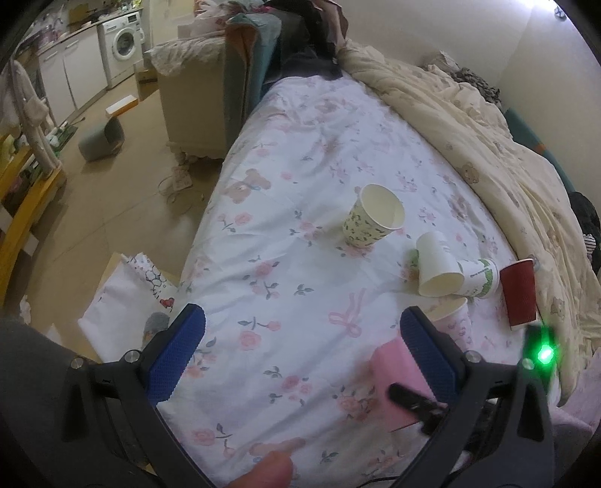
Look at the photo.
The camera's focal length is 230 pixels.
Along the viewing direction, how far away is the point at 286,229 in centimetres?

29.4

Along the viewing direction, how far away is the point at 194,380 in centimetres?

16.3

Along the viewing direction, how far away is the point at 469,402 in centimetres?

4.2

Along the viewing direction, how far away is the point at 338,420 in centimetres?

18.7

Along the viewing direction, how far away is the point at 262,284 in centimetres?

25.4

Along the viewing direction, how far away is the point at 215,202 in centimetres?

31.5

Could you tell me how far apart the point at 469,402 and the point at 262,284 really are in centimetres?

23.2

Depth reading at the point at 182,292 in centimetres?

23.0

